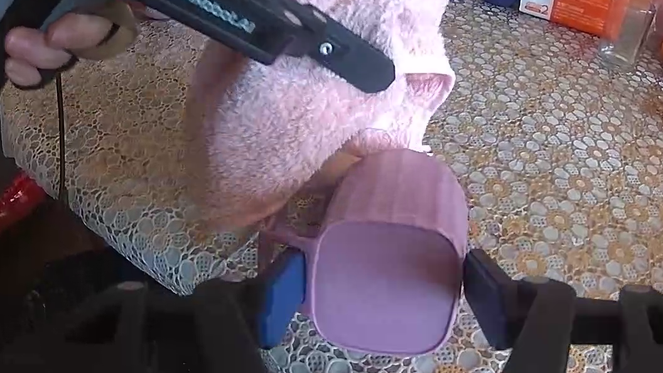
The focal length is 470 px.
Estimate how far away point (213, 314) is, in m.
0.076
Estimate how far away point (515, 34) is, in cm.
51.2
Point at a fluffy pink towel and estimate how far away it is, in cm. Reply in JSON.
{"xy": [262, 127], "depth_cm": 17.2}
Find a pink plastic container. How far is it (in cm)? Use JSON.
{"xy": [384, 258], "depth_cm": 13.4}
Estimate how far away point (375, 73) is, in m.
0.174
